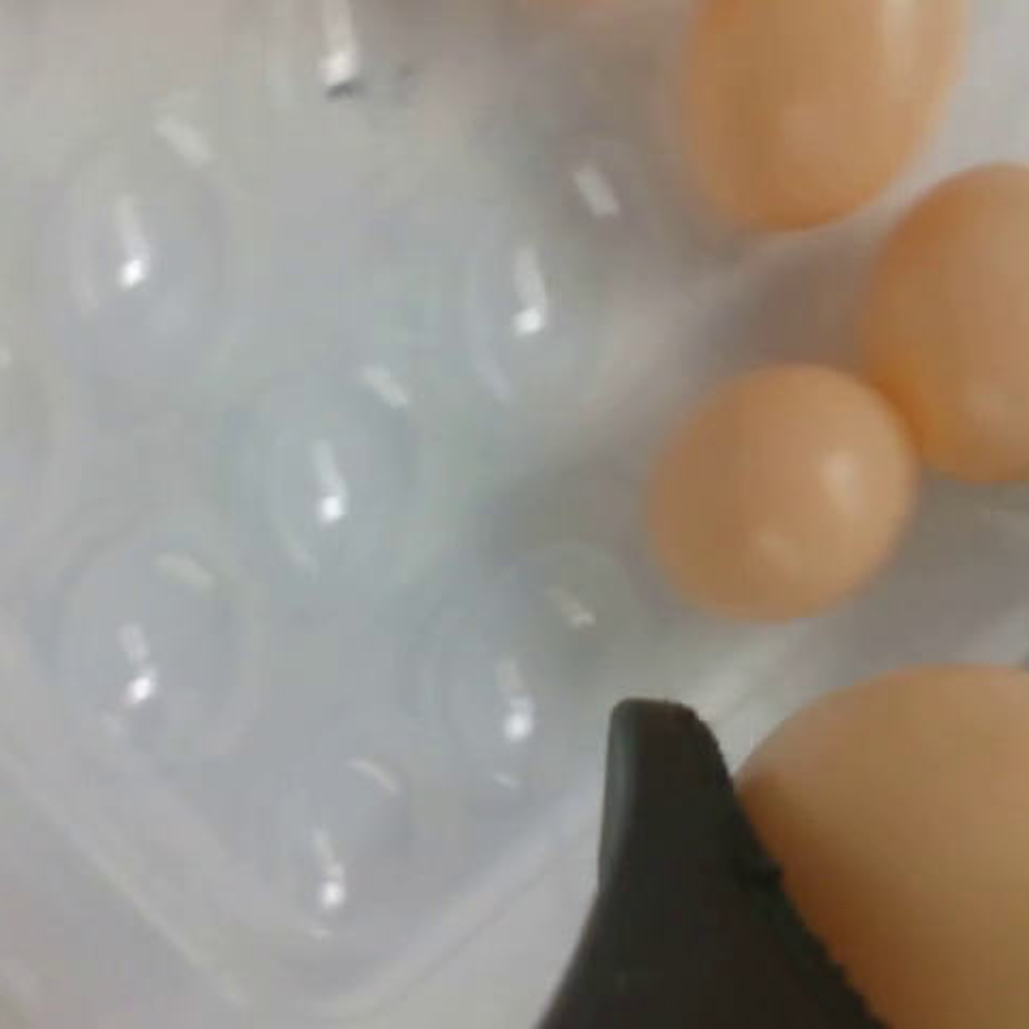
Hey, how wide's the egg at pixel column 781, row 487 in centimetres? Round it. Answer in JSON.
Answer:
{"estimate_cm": 5}
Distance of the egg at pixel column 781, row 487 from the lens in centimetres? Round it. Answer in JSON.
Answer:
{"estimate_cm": 21}
